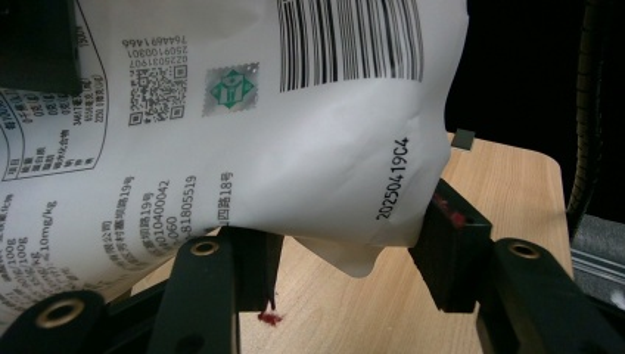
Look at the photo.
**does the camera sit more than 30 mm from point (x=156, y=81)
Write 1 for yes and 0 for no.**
1

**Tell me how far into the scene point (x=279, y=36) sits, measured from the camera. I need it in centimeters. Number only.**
7.0

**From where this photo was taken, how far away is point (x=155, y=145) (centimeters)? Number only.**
7.3

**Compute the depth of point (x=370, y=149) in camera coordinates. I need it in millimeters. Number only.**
64

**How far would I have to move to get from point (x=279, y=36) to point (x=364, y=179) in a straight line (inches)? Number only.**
1.4

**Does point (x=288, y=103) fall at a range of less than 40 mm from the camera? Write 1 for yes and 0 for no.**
0

